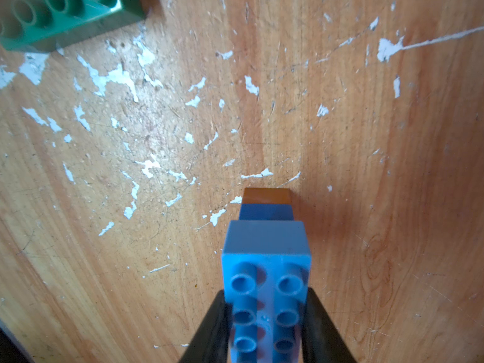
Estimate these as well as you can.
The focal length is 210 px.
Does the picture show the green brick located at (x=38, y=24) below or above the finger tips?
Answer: Above
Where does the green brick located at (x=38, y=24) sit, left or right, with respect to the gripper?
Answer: Left
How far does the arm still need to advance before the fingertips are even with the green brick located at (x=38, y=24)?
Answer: 51mm
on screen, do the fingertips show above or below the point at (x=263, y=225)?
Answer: Below
